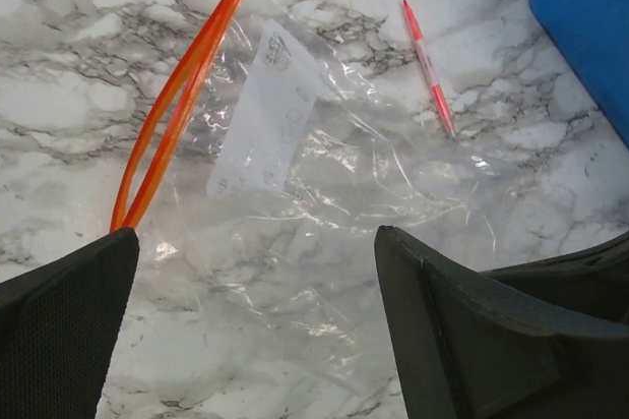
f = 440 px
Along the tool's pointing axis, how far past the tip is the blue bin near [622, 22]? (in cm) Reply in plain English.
Along the gripper's pointing direction, the blue bin near [622, 22] lies ahead of the fingertips by 26.6 cm.
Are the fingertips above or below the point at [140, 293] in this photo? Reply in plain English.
The fingertips appear above the point at [140, 293] in the photo.
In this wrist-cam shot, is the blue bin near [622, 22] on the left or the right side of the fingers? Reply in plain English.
Horizontally, the blue bin near [622, 22] is offset from the gripper to the right.
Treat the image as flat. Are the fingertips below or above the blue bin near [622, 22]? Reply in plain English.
The fingertips appear below the blue bin near [622, 22] in the image.
